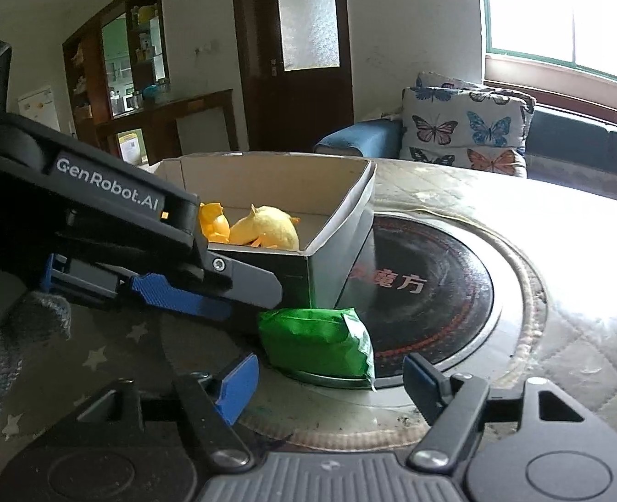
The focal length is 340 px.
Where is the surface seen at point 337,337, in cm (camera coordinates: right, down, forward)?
(1.4, 4.2, 16.2)

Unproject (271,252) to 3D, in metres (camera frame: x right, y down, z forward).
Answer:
(-0.020, 0.001, 0.185)

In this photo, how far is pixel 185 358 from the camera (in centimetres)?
21.2

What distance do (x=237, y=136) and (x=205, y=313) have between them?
253.7 cm

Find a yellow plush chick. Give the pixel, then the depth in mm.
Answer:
(271, 232), 249 mm

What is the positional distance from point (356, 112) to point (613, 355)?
2.023 meters

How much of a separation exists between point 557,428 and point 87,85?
4.755m

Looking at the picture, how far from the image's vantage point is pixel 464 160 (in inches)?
53.59

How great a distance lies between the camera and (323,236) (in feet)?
0.650

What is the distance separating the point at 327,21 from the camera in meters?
2.022

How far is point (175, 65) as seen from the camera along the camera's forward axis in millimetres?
2403

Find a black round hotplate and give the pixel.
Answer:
[431, 298]

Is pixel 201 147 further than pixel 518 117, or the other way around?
pixel 201 147

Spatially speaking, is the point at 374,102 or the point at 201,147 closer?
the point at 374,102

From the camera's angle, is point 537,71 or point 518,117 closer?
point 518,117

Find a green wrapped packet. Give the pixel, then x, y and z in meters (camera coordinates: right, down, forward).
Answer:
(317,340), at (0.004, 0.044, 0.166)

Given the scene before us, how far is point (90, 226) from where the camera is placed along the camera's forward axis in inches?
3.46

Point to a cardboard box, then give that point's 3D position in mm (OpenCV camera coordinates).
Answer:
[353,197], at (33, -39, 248)

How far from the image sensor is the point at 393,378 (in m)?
0.187

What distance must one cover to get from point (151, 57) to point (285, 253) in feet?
11.510

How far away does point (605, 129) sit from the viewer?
1.141 metres
